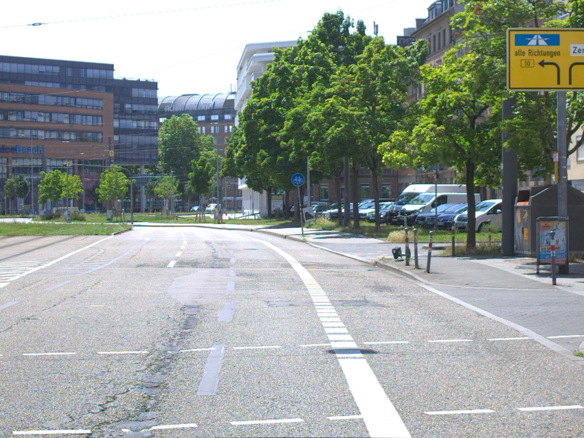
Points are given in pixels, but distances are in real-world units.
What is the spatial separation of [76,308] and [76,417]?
29.8 feet

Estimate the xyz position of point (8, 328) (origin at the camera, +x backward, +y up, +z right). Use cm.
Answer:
(-1496, -130, -339)

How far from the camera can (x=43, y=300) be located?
19.2 meters

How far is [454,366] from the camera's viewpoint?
458 inches

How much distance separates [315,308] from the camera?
59.1 feet

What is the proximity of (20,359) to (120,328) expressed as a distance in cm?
307

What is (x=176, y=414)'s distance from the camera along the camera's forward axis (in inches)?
363

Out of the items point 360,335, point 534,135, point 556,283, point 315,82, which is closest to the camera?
point 360,335

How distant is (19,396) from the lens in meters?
9.78

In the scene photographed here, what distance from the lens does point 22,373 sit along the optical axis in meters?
11.1

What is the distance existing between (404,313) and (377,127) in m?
40.3

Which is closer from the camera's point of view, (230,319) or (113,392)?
(113,392)

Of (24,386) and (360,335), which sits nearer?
(24,386)

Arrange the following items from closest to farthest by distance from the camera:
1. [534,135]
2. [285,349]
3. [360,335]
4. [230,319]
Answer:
[285,349], [360,335], [230,319], [534,135]

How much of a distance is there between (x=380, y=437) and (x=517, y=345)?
545 centimetres

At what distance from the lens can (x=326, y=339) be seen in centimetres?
1374

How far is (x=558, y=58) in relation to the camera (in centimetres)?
2509

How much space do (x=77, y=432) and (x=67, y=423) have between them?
339 mm

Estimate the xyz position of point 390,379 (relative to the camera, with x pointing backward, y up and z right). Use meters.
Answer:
(-10.86, -1.38, 0.86)

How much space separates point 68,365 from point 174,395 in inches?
79.1

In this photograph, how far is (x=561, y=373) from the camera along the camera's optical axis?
11.2m

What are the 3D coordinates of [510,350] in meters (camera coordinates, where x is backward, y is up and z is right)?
(-12.83, -1.34, 2.24)

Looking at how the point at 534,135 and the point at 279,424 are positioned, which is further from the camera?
the point at 534,135
